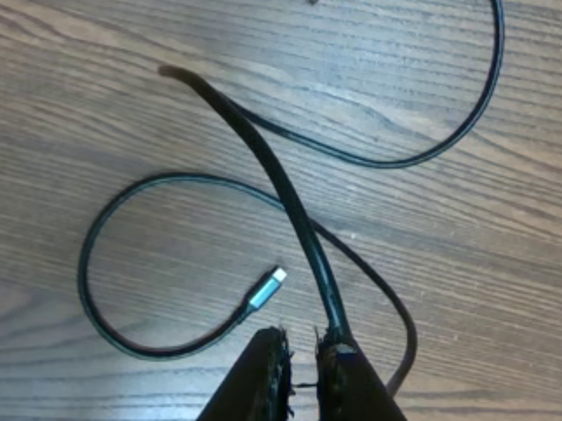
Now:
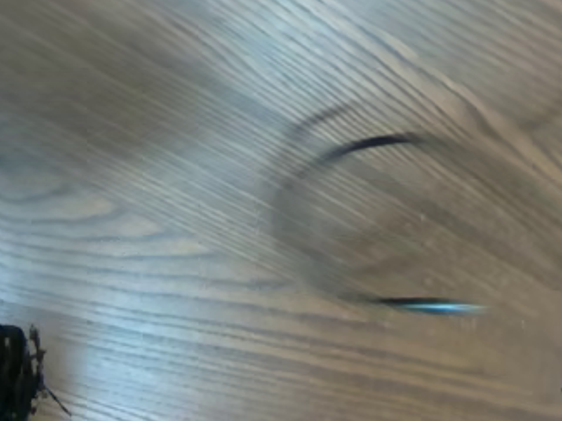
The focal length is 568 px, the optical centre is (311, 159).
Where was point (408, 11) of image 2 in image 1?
[264, 34]
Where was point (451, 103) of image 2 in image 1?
[342, 111]
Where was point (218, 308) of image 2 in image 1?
[162, 378]
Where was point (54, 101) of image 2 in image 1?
out of view
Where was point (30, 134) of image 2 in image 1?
out of view
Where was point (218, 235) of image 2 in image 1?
[139, 302]
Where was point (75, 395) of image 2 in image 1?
out of view
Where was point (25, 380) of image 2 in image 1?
on the gripper
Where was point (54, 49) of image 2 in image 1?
out of view
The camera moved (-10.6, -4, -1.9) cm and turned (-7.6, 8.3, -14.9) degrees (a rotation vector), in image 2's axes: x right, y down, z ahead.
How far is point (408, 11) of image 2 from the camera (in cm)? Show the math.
Match in image 1: (264, 34)
Lens distortion: small
Corrected for the turn = (264, 34) rotated by (7.6, -8.3, 14.9) degrees = (223, -70)
Disparity in x = 223 − 408 = -185 px
Pixels from centre = 223 − 311 = -88 px
Depth = (focal length × move right − pixels from centre × move ahead) ÷ disparity = (568 × (-10.6) − (-88) × (-1.9)) ÷ (-185) = (-6020.8 − 167.2) ÷ (-185) = -6188 ÷ (-185) = 33.4 cm
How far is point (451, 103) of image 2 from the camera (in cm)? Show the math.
Match in image 1: (342, 111)
Lens distortion: small
Corrected for the turn = (342, 111) rotated by (7.6, -8.3, 14.9) degrees = (282, 34)
Disparity in x = 282 − 451 = -169 px
Pixels from centre = 282 − 311 = -29 px
Depth = (focal length × move right − pixels from centre × move ahead) ÷ disparity = (568 × (-10.6) − (-29) × (-1.9)) ÷ (-169) = (-6020.8 − 55.1) ÷ (-169) = -6075.9 ÷ (-169) = 36.0 cm
